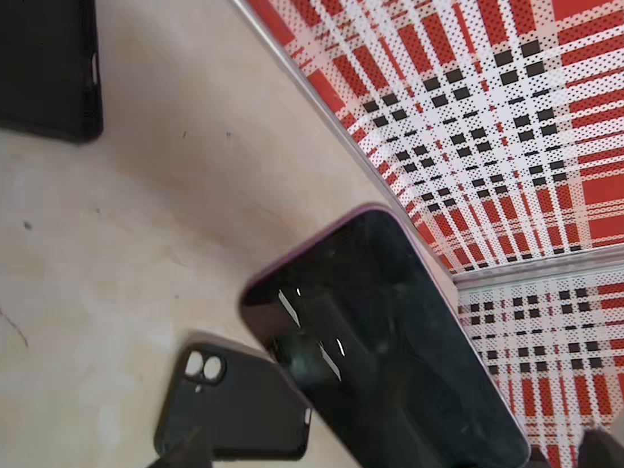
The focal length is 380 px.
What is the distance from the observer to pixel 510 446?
0.528 feet

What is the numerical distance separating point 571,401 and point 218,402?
2.209ft

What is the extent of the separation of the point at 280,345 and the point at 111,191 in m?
0.197

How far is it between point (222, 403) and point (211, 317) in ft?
0.212

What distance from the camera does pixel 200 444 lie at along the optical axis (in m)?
0.100

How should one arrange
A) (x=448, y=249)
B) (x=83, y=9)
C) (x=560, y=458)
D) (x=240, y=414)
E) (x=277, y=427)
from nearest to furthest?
(x=83, y=9)
(x=240, y=414)
(x=277, y=427)
(x=560, y=458)
(x=448, y=249)

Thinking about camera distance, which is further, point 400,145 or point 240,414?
point 400,145

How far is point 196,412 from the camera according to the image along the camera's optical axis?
308mm

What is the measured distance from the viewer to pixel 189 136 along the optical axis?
0.355 m

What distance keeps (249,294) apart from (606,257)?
848 mm

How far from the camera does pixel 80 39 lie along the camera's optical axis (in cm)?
29.9

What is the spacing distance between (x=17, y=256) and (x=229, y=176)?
0.167m

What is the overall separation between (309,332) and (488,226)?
695 millimetres

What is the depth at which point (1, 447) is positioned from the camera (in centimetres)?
23.0

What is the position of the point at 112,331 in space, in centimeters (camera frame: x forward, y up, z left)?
(27.9, -5.9, 12.3)

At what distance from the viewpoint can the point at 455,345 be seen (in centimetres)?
15.1

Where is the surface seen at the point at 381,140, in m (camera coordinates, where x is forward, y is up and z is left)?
(0.635, 0.148, -0.120)

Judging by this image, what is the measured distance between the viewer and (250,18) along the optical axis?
0.487 m

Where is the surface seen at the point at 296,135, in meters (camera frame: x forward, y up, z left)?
(0.475, 0.110, 0.014)

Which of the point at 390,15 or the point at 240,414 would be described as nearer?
the point at 240,414

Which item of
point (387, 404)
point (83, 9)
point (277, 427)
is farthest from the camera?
point (277, 427)

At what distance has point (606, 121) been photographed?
483mm
